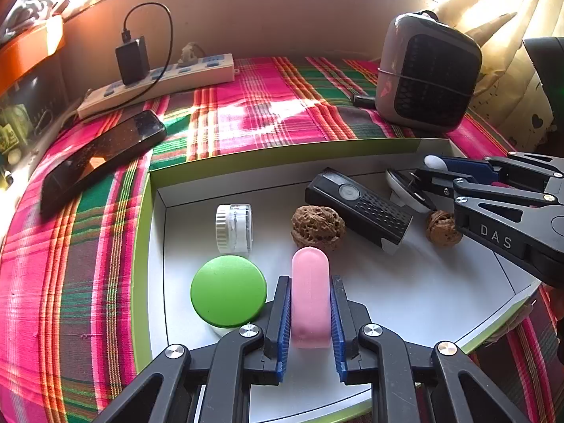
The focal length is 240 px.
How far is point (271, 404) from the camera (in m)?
0.092
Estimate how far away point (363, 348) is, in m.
0.075
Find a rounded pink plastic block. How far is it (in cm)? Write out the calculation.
Position in the image: (309, 265)
Endpoints: (291, 297), (329, 297)
Size in pixels = 329 − 291 = 38 px
True size ≈ 1.7 cm
Depth = focal length × true size / size in pixels = 240 × 1.7 / 38 = 10.7 cm
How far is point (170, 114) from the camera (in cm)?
23.0
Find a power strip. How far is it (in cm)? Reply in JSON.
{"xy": [212, 69], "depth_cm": 26.5}
